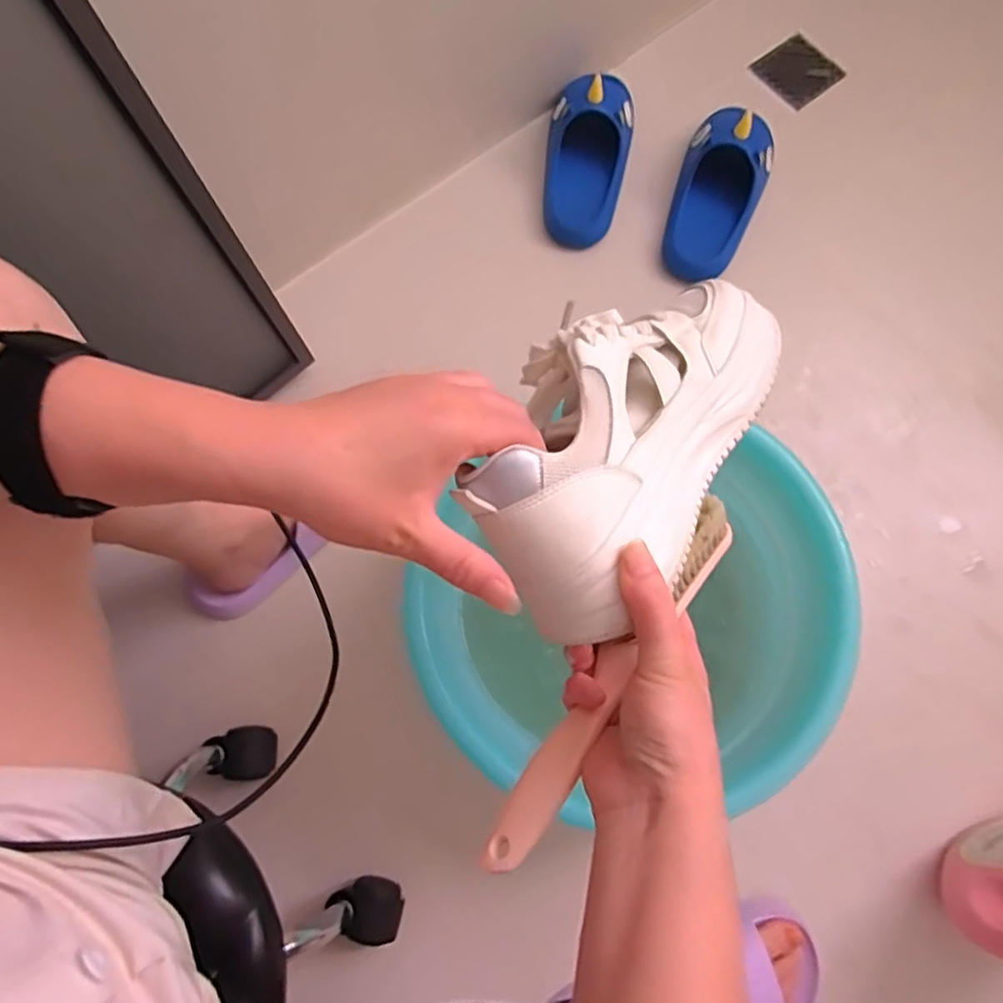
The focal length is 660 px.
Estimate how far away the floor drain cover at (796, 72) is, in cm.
87.1
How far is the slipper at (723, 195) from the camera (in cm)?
77.3
